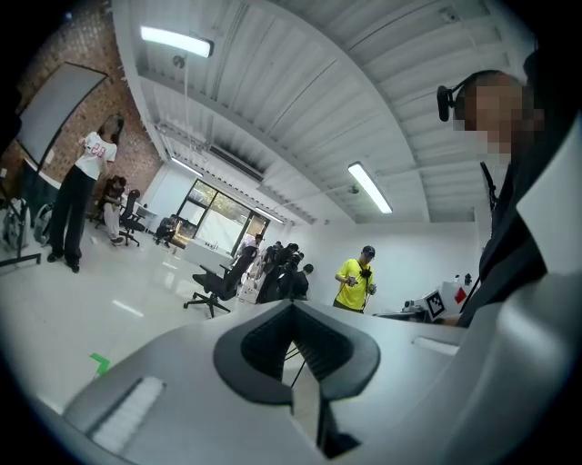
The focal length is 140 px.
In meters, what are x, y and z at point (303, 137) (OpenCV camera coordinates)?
(0.196, -1.426, 1.863)

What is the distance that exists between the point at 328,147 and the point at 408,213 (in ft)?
7.091

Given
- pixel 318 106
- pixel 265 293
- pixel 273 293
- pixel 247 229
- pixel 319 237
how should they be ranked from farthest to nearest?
1. pixel 247 229
2. pixel 319 237
3. pixel 265 293
4. pixel 273 293
5. pixel 318 106

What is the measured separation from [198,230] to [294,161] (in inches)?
164.45

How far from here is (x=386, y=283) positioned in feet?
6.961

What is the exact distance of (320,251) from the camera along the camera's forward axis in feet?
12.749

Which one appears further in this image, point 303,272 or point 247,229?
point 247,229

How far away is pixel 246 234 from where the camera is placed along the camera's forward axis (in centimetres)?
512.6

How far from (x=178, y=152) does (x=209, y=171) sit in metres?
1.234

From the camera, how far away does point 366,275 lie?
1.729 metres

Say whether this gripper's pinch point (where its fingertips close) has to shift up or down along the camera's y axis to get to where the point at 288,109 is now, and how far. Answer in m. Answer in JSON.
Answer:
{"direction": "up", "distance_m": 1.670}

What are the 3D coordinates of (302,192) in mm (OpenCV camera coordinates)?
(301, -972, 3402)

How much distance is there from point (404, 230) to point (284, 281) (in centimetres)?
254.6

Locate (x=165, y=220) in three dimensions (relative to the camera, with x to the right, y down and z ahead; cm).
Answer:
(-365.6, -29.0, 319.5)

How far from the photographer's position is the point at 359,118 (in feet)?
4.097

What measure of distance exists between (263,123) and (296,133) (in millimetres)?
551

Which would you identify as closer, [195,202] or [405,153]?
[405,153]

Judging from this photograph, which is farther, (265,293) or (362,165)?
(265,293)

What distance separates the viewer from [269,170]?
3028 millimetres

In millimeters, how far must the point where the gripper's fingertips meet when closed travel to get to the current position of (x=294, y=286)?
2270

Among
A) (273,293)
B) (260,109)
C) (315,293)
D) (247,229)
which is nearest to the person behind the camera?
(260,109)

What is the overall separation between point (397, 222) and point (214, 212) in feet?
18.335

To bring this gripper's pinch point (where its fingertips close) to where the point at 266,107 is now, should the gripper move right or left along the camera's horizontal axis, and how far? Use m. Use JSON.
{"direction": "left", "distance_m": 0.340}

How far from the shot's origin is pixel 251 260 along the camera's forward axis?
1.763 m

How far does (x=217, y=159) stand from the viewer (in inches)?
101.15

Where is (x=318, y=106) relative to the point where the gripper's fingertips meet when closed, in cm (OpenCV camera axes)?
(33.5, -155.9, 120.0)

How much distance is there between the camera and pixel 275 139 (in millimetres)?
2075
